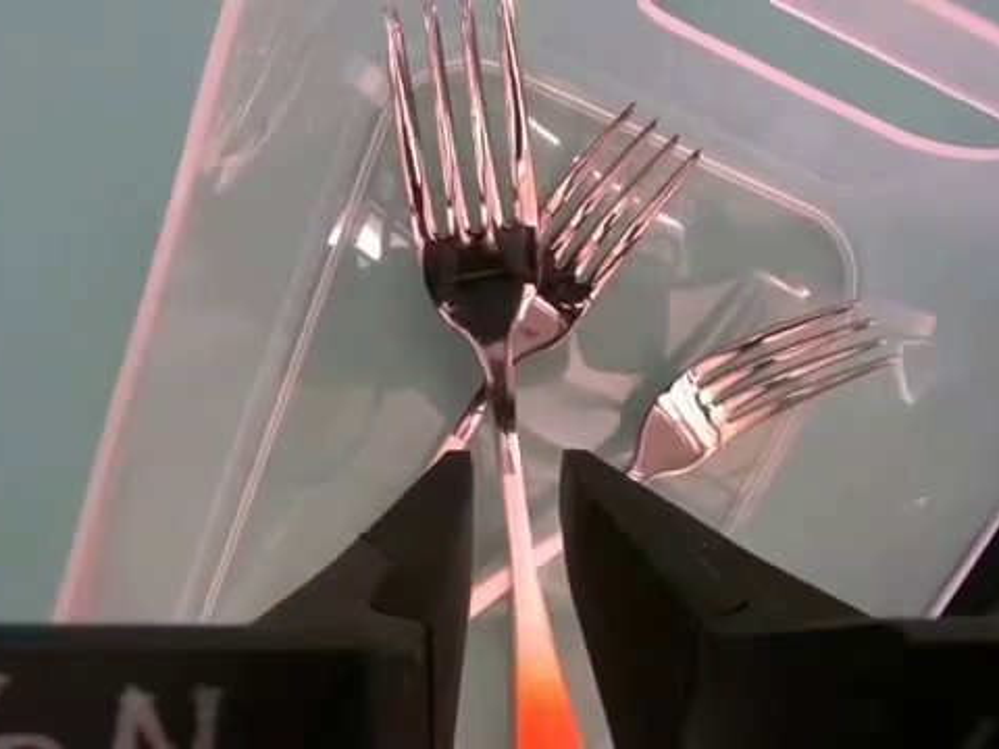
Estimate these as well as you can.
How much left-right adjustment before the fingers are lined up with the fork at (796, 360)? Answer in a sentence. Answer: The left/right gap between the gripper fingers and the fork at (796, 360) measures 2.7 inches to the right.
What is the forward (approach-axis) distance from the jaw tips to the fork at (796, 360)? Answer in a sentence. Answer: In the gripper's forward direction, the gap from the tips to the fork at (796, 360) measures 2.3 inches.
